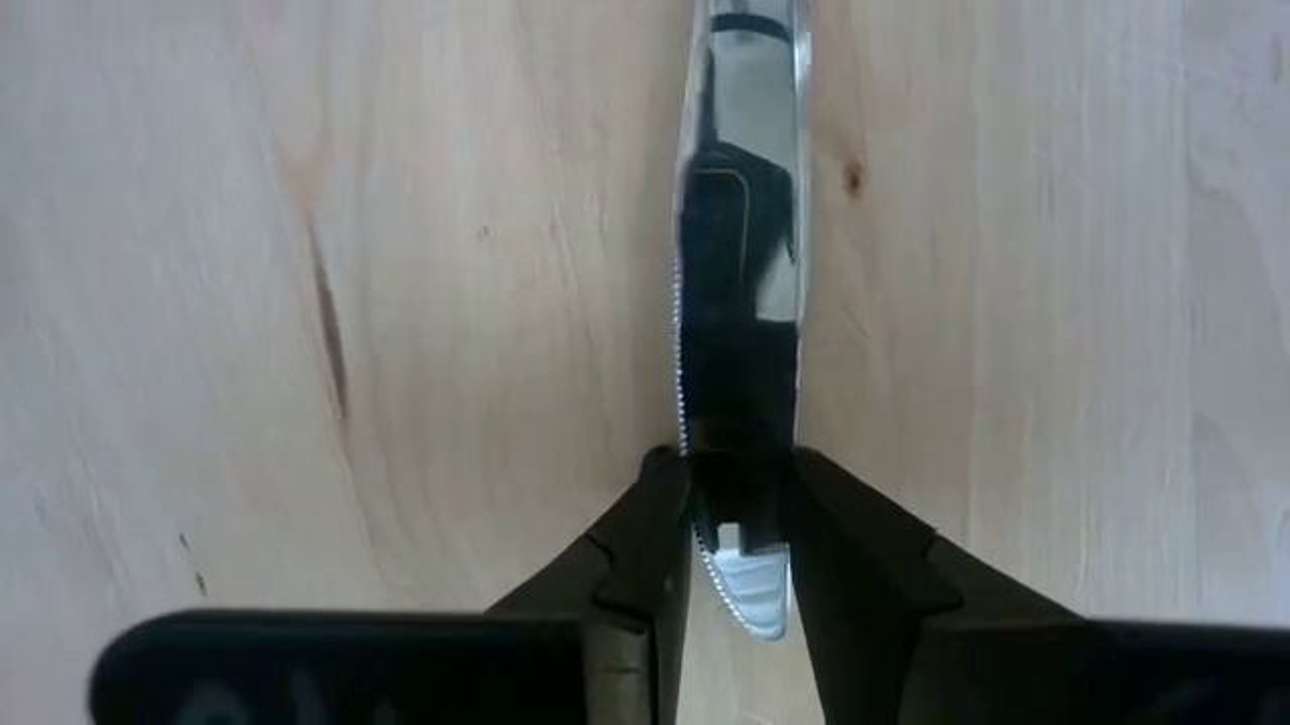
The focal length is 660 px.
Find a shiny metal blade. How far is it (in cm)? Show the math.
Location: (740, 164)
Opposite edges: (673, 316), (800, 319)
Apparent size = √((800 − 673)² + (319 − 316)²) = 127 px
Real size ≈ 1.9 cm
Depth = focal length × real size / apparent size = 660 × 1.9 / 127 = 9.9 cm
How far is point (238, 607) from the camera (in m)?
0.120
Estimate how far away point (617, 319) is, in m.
0.109
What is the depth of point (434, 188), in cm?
10.5
